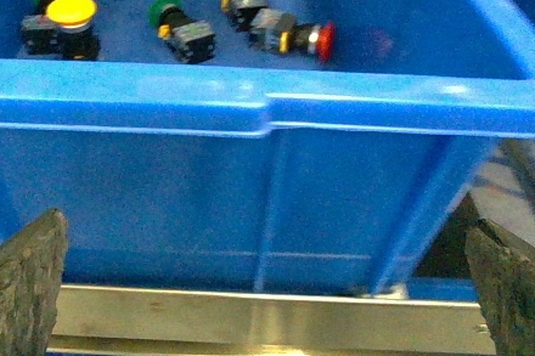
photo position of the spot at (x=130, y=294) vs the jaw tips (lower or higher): lower
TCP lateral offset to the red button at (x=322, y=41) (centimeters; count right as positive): +8.9
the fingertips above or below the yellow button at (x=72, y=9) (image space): below
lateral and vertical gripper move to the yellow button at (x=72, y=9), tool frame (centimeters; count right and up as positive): -13.3, -5.6
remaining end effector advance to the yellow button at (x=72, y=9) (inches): 13.1
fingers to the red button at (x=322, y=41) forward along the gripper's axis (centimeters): 34.4
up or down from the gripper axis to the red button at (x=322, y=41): down
